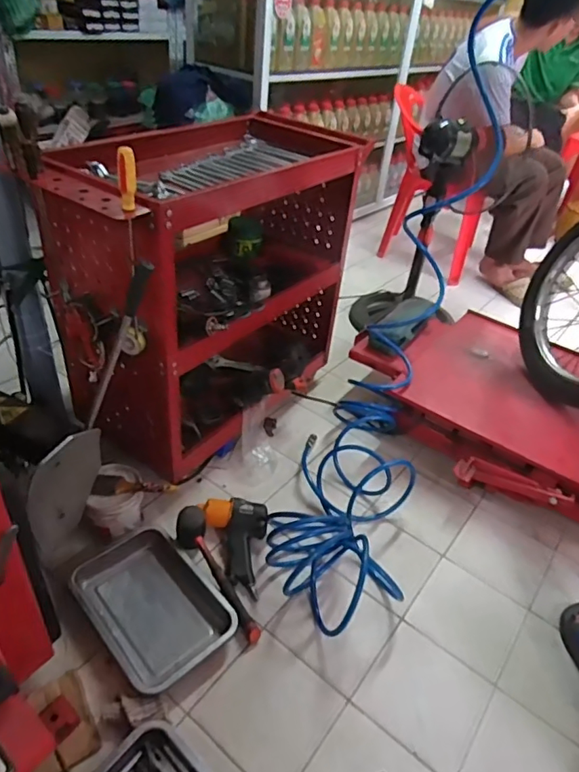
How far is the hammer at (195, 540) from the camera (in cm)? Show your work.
Edges: (184, 507), (249, 645)
True span across the view ~ 30.0 cm
Apparent span = sqrt((249 - 184)**2 + (645 - 507)**2) = 153 px
Focal length ~ 530 px
Distance = focal length * true span / apparent span = 530 * 30.0 / 153 = 103.9 cm
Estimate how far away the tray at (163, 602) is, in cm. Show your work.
Edges: (112, 544), (196, 665)
True span across the view ~ 28.1 cm
Apparent span = sqrt((196 - 112)**2 + (665 - 544)**2) = 147 px
Distance = focal length * true span / apparent span = 530 * 28.1 / 147 = 101.3 cm
